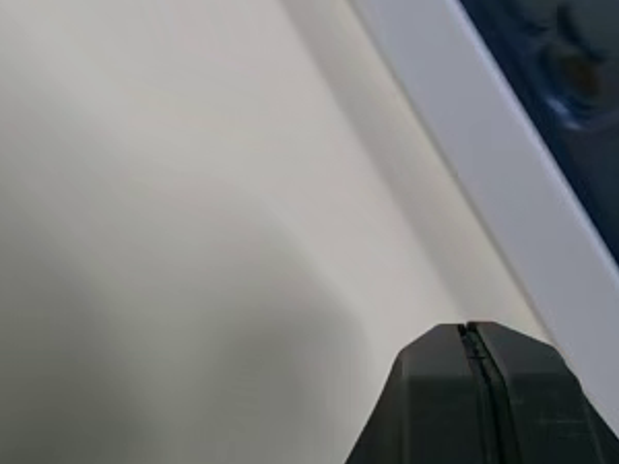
**Tell which is farther away: the surface at [273, 405] or the surface at [318, 128].**
the surface at [318, 128]

**Estimate the distance between the camera and the surface at [273, 122]. A rough figure will do. Don't use digits.**
fourteen centimetres

**Are the camera and the surface at [523, 351] separated by more than 4 centimetres?**
yes

**From the camera, how far is the surface at [343, 190]? A rough figure will do. Don't use digits.**
fifteen centimetres

**I want to know how far the surface at [273, 40] is from the surface at [384, 143]. A rough figure will do. Don't use digits.**
three centimetres

**depth of the surface at [384, 143]
A rough figure will do. Don't use digits.**
sixteen centimetres

**Is distance camera to the surface at [273, 40] smaller than 12 centimetres?**
no

